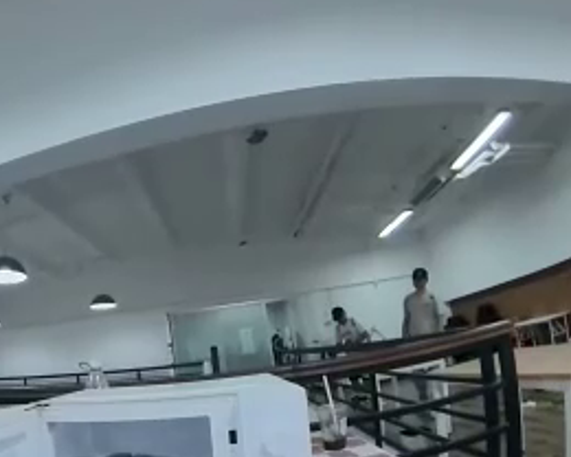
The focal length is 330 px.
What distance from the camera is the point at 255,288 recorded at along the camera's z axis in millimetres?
4523

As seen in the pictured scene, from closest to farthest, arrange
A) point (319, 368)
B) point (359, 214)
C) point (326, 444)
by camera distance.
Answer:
point (326, 444) < point (319, 368) < point (359, 214)

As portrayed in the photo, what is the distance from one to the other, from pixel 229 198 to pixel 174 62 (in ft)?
7.873

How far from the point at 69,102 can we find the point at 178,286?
3.224 meters

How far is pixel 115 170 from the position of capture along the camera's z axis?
116.04 inches

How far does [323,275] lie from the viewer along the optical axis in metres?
4.764

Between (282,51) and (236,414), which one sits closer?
(236,414)

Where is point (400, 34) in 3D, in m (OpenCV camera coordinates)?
(0.675, -1.020, 1.825)

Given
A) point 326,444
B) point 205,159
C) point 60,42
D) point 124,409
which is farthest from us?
point 205,159

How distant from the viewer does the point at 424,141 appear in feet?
13.015

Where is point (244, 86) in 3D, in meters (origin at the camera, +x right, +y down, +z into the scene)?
(-0.153, -0.660, 1.559)

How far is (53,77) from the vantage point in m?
1.453

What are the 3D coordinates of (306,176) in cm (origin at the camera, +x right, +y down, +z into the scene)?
(24.0, -57.2, 395.4)

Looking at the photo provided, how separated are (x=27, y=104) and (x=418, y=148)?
3.858 meters

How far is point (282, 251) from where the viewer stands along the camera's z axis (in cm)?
479.0

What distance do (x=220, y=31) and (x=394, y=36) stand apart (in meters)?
0.903

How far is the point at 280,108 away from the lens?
5.418ft

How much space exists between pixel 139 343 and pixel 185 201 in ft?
6.443

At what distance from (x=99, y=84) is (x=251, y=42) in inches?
31.24

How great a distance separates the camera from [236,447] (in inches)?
17.06

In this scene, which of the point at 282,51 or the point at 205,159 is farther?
the point at 205,159

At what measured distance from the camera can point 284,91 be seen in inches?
62.04

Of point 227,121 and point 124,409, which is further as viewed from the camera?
point 227,121
